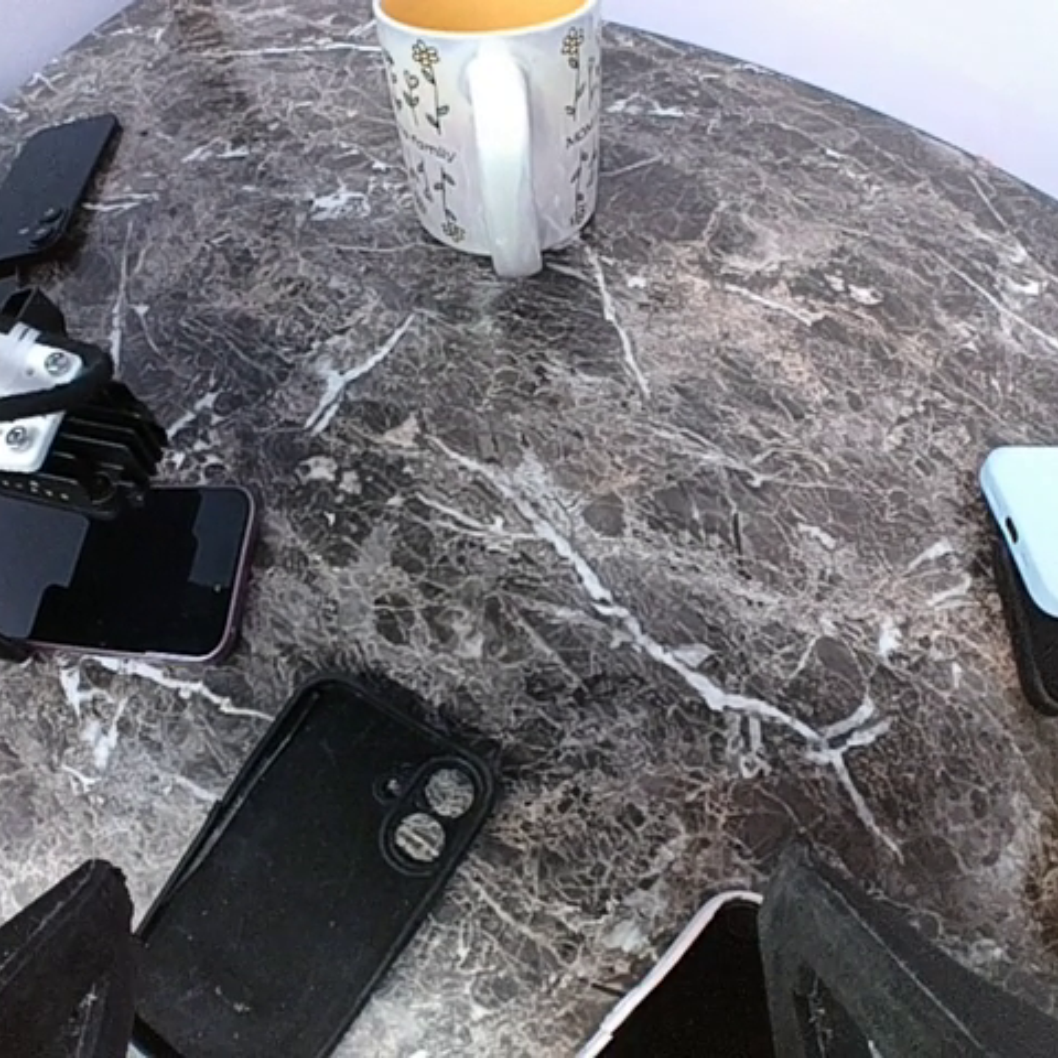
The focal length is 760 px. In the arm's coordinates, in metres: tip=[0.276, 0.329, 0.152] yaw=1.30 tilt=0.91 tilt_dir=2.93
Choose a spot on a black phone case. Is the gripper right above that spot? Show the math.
Black phone case: pixel (296, 898)
Spot straight below the gripper: (492, 894)
Error right in the picture ≈ -0.063 m
Error up in the picture ≈ -0.003 m
Picture right, in the arm's axes = (cos(yaw), sin(yaw)) = (cos(1.30), sin(1.30)) = (0.267, 0.964)
Picture up, in the arm's axes = (-sin(yaw), cos(yaw)) = (-0.964, 0.267)
Move = error right * picture right + error up * picture up = -0.063 * (0.267, 0.964) + (-0.003) * (-0.964, 0.267) = (-0.014, -0.062) m
Goal = tip + move = (0.276, 0.329) + (-0.014, -0.062) = (0.262, 0.267) m
Distance to move = sqrt((-0.014)^2 + (-0.062)^2) = 0.064 m
Lined up (within 0.02 m)? 0.064 >= 0.02, so no
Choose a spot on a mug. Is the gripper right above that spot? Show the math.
Mug: pixel (497, 78)
Spot straight below the gripper: (492, 894)
Error right in the picture ≈ 0.015 m
Error up in the picture ≈ 0.241 m
Picture right, in the arm's axes = (cos(yaw), sin(yaw)) = (cos(1.30), sin(1.30)) = (0.267, 0.964)
Picture up, in the arm's axes = (-sin(yaw), cos(yaw)) = (-0.964, 0.267)
Move = error right * picture right + error up * picture up = 0.015 * (0.267, 0.964) + 0.241 * (-0.964, 0.267) = (-0.228, 0.079) m
Goal = tip + move = (0.276, 0.329) + (-0.228, 0.079) = (0.048, 0.408) m
Distance to move = sqrt((-0.228)^2 + 0.079^2) = 0.241 m
Lined up (within 0.02 m)? 0.241 >= 0.02, so no
